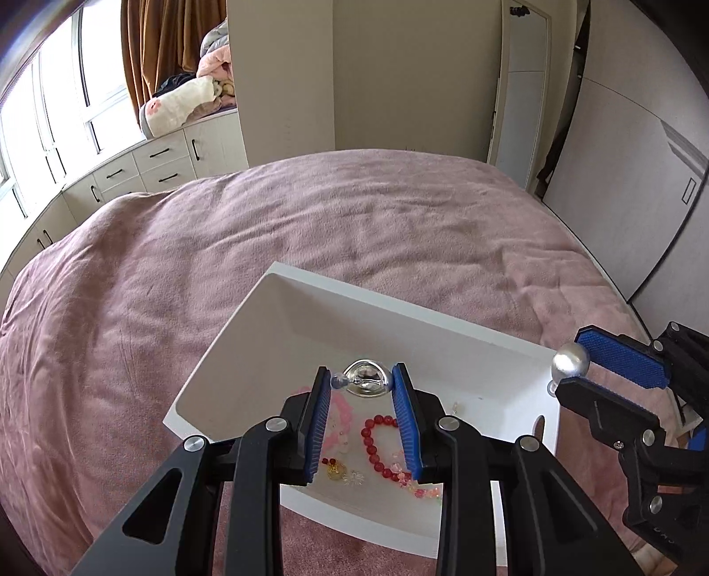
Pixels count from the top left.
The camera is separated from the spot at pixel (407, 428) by 8.6 cm.
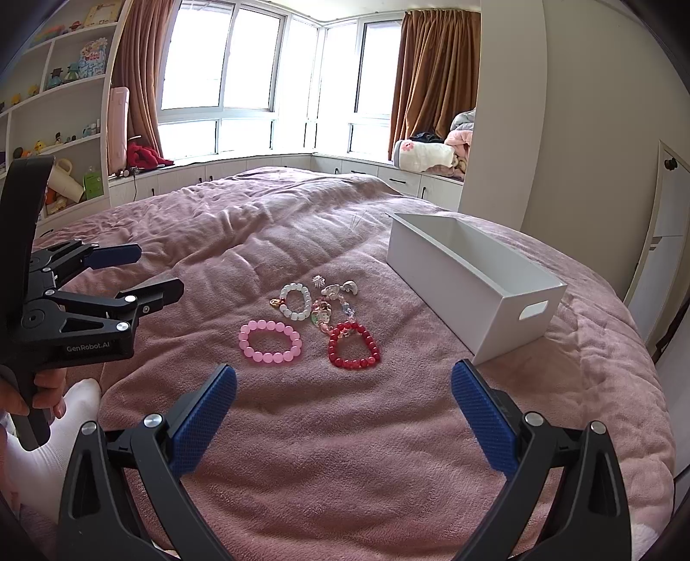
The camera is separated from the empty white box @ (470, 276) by 29.1 cm.
